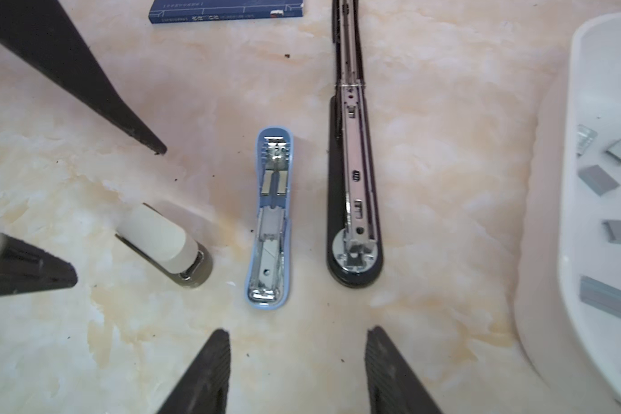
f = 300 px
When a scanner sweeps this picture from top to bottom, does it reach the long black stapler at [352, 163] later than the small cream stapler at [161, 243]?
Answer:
no
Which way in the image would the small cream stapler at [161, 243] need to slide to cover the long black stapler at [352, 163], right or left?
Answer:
right
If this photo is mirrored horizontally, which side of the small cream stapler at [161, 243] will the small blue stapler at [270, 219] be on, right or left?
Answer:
left
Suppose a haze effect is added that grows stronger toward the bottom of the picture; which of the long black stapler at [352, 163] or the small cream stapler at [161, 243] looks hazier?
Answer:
the small cream stapler
